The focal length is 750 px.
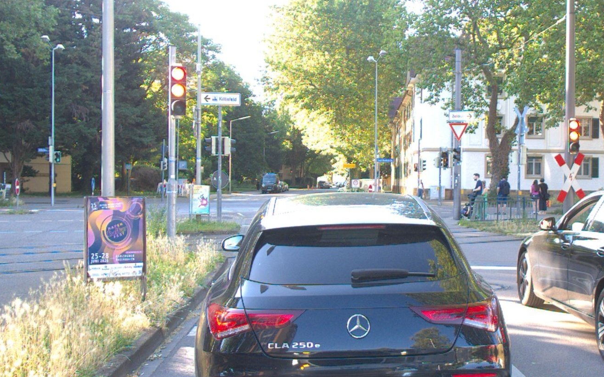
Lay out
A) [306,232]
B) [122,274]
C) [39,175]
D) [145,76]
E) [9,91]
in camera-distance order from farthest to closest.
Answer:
1. [39,175]
2. [145,76]
3. [9,91]
4. [122,274]
5. [306,232]

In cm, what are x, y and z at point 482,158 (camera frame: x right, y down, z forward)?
(1413, -225, 5769)

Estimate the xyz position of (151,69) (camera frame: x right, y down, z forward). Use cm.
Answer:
(-1230, -927, 6167)

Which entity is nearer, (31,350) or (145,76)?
(31,350)

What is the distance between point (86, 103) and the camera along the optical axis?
2246 inches

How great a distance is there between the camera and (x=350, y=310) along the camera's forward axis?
3.59 meters

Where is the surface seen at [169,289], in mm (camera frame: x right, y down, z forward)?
(-1458, 1064, 8364)

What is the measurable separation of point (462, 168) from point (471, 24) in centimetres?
1651

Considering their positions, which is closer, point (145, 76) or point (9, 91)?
point (9, 91)

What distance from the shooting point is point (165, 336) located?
292 inches

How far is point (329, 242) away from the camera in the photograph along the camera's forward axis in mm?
4157

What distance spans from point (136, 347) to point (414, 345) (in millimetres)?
3519

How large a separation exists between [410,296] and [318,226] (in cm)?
67

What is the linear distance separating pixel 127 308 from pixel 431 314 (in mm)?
4707

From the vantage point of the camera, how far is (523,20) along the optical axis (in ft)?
117

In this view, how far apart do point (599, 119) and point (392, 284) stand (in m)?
47.9

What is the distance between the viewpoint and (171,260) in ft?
42.4

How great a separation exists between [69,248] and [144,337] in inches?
455

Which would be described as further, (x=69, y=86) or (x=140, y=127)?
(x=140, y=127)

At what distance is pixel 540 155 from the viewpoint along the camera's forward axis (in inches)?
2258

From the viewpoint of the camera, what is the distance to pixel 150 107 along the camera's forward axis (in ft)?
204

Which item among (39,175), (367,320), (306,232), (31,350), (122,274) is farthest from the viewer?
(39,175)

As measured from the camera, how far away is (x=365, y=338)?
351cm
